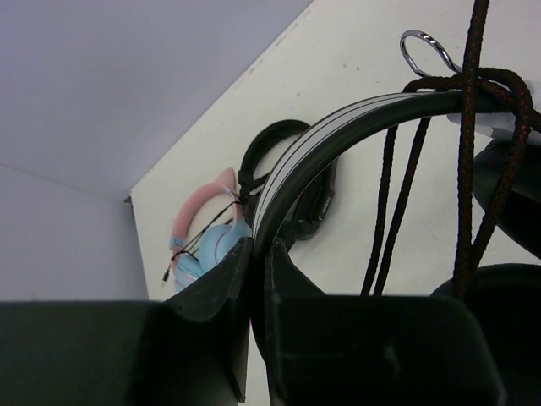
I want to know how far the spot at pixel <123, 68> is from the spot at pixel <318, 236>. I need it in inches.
18.0
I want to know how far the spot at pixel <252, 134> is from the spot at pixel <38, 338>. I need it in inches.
23.5
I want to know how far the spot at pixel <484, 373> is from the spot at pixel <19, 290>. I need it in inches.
26.5
